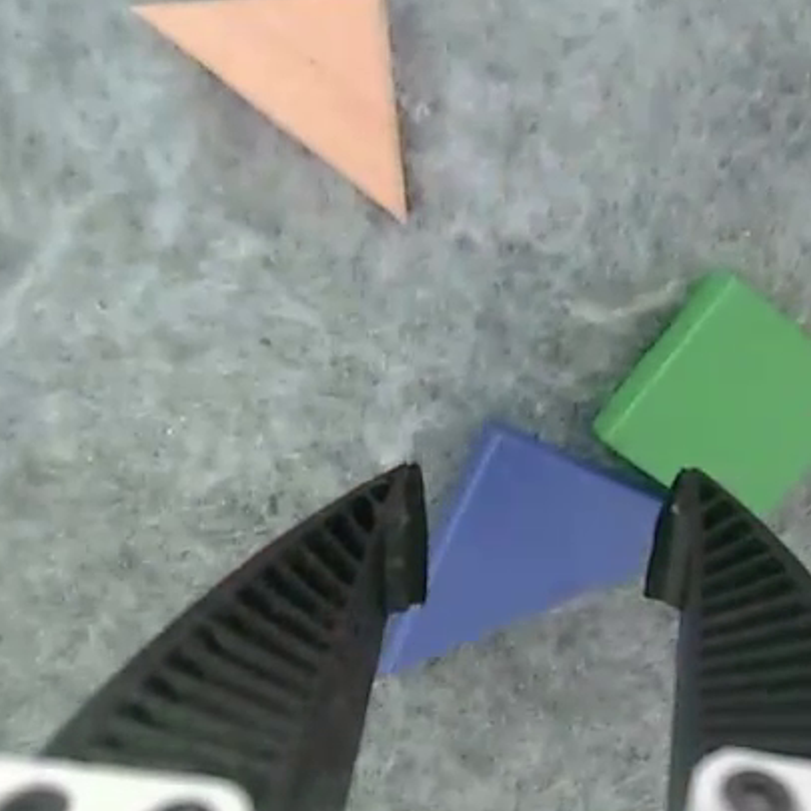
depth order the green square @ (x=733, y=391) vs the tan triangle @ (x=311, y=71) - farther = the green square
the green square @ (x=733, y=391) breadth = 37 millimetres
